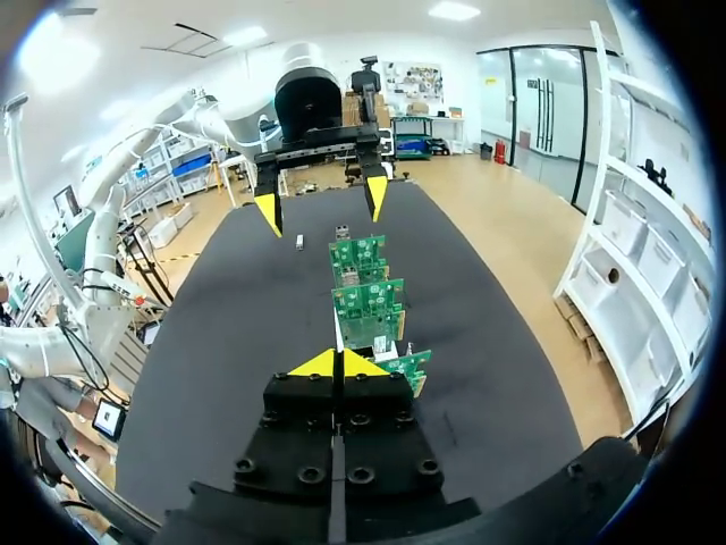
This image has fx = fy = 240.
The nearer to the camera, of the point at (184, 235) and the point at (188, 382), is the point at (188, 382).
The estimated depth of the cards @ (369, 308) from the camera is 0.23 metres.
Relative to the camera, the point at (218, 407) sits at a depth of 0.26 metres.
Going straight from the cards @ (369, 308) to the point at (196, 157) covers 4.92 metres.
